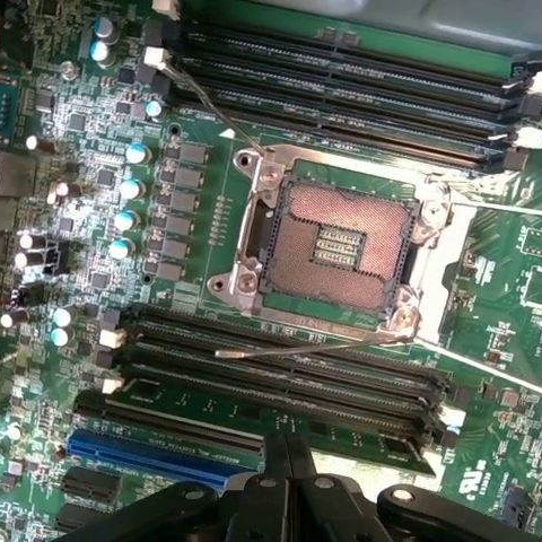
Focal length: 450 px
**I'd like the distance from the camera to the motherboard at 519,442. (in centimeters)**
20.2

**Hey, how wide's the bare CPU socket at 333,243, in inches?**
2.3

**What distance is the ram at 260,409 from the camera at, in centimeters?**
20.0

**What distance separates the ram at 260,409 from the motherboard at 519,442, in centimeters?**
12.1

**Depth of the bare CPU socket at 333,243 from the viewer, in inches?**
7.7

